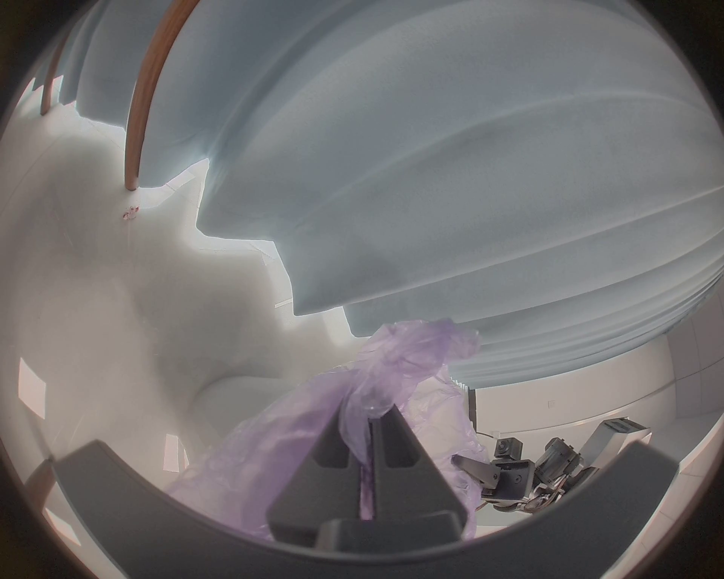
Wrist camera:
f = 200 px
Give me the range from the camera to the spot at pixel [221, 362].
around 250 mm
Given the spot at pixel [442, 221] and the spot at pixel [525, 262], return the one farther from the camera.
the spot at pixel [525, 262]
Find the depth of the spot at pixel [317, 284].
around 320 mm
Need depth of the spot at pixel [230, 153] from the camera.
around 185 mm
